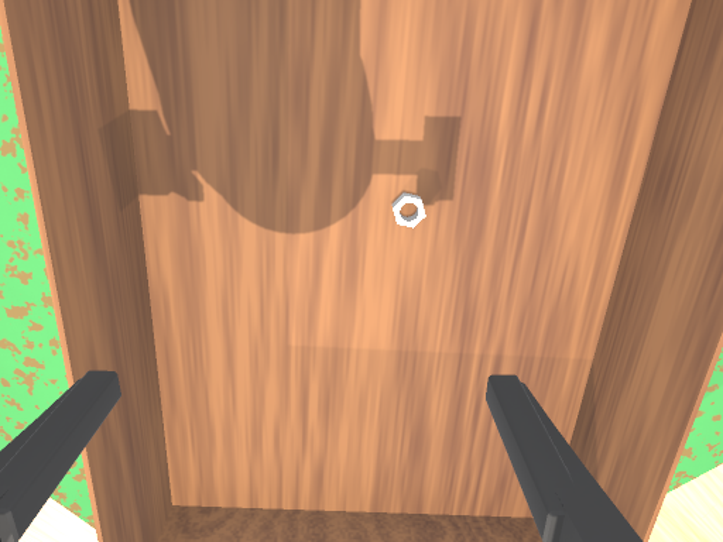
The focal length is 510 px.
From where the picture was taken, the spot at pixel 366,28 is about 19.7 cm away.
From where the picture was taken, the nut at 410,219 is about 22.3 cm away.
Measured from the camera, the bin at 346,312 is 24.4 cm away.
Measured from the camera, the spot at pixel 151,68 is 20.2 cm away.
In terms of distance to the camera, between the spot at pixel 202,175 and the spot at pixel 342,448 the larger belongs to the spot at pixel 342,448.
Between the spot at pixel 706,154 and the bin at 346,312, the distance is 15.8 cm.
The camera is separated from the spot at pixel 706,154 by 18.2 cm.
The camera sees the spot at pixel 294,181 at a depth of 22.0 cm.
